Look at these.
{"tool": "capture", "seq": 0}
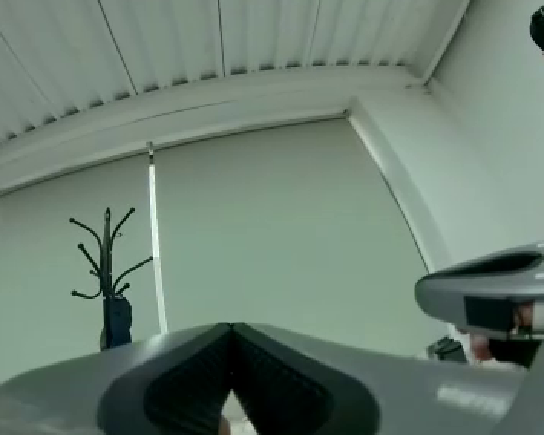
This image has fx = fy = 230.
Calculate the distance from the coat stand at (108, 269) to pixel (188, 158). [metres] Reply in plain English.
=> Around 1.09 m, point to point.
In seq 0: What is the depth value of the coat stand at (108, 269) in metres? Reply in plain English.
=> That's 0.77 m.
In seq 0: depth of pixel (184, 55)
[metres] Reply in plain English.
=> Looks like 1.33 m.
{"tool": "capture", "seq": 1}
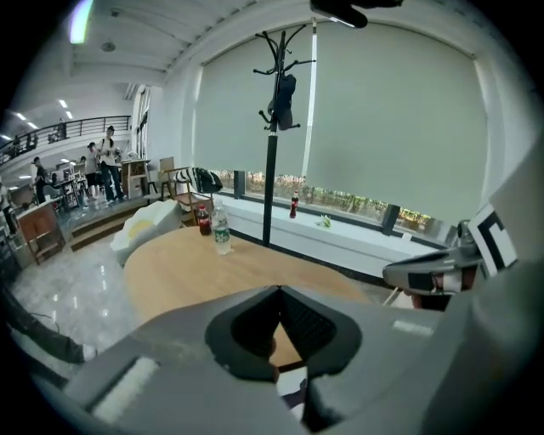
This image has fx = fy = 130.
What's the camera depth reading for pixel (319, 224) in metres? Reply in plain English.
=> Somewhere near 1.03 m.
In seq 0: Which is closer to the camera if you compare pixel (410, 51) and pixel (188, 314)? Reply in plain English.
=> Should be pixel (188, 314).
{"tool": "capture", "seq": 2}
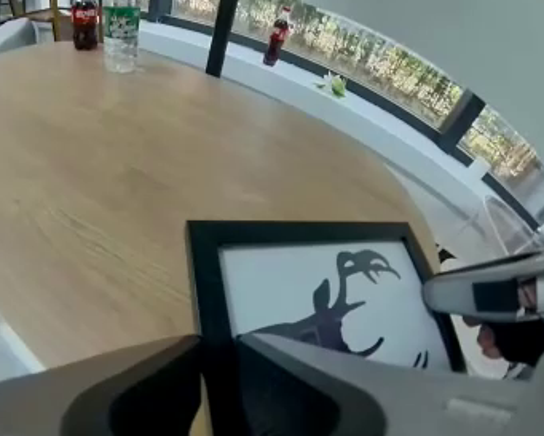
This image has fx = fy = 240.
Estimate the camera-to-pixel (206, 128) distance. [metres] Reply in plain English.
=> 0.30 m.
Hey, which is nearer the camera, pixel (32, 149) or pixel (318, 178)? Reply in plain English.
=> The nearer one is pixel (32, 149).
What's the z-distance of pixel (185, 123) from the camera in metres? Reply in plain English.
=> Maybe 0.29 m.
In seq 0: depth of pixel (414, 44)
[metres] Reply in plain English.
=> About 1.76 m from the camera.
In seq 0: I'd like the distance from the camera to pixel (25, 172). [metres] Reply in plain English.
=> It's 1.28 m away.
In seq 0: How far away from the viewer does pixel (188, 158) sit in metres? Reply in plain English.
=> 1.62 m.
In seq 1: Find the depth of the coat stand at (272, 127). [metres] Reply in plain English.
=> 0.59 m, roughly.
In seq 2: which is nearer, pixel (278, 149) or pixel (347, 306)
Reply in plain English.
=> Should be pixel (347, 306).
